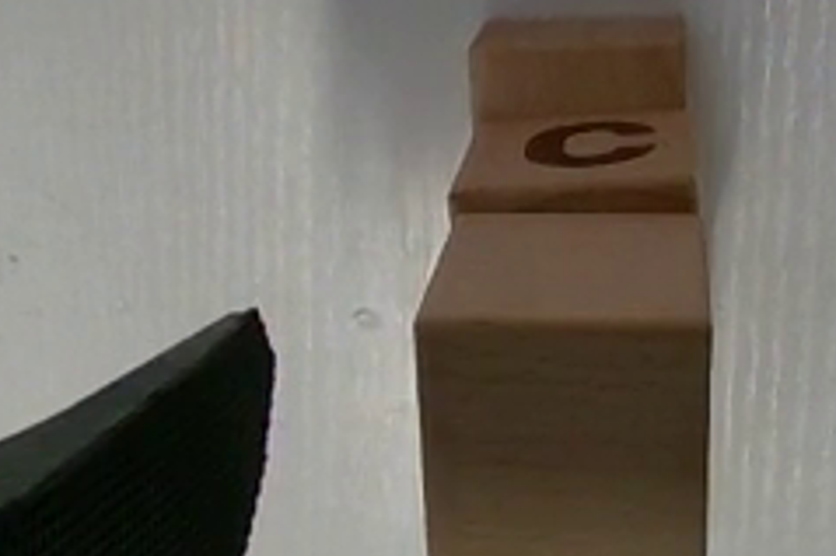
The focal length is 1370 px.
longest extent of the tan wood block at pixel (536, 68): 2.9 centimeters
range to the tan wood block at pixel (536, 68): 18.7 centimeters
